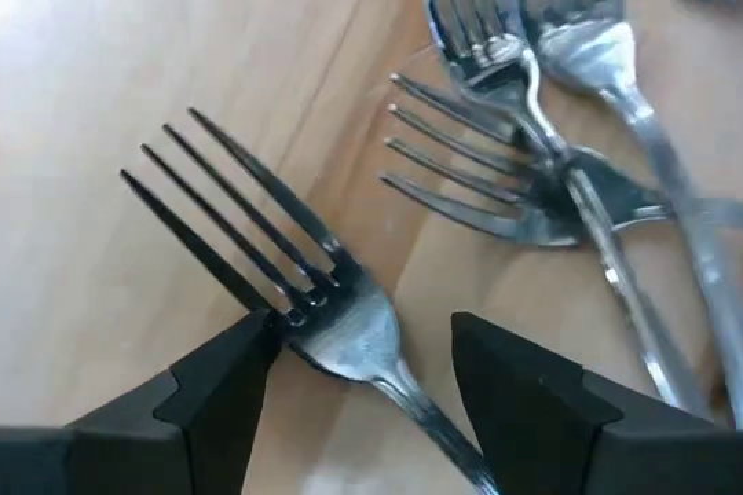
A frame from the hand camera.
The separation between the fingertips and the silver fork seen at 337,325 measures 9 millimetres.
